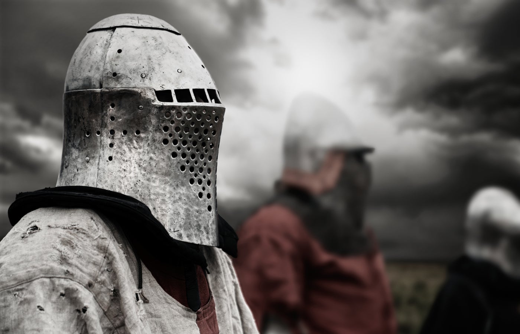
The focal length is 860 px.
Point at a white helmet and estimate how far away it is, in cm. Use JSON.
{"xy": [144, 123], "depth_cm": 131.2}
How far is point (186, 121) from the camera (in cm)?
133.8
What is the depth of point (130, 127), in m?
1.305
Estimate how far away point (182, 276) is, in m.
1.339
